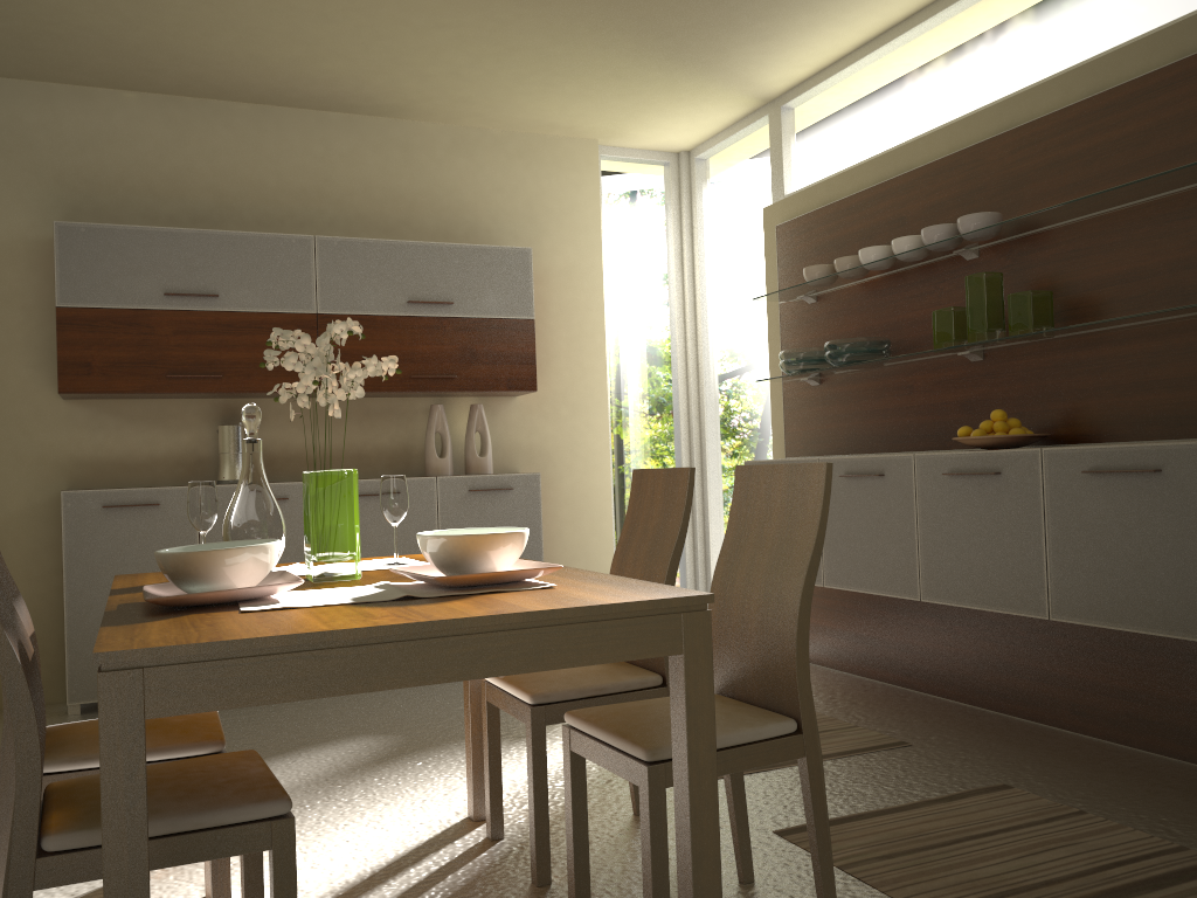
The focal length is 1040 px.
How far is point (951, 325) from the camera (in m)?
3.988
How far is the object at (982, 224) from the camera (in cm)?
392.0
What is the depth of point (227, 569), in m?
1.978
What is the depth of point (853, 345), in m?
4.542
